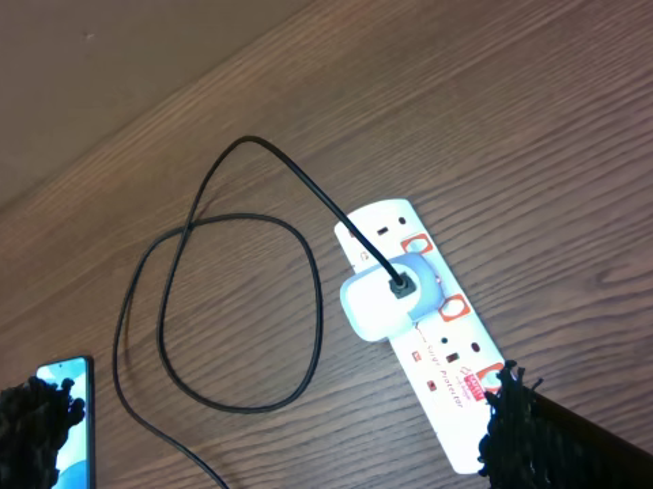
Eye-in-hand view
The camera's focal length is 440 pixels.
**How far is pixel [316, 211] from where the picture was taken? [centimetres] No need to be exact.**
41 cm or so.

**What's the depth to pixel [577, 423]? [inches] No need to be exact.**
It's roughly 3 in from the lens.

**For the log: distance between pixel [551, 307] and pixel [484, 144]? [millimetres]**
142 mm or so.

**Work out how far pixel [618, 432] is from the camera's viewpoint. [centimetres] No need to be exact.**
Pixel [618, 432] sits about 31 cm away.

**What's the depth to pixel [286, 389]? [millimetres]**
Somewhere near 378 mm.

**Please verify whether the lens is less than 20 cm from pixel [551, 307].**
No.

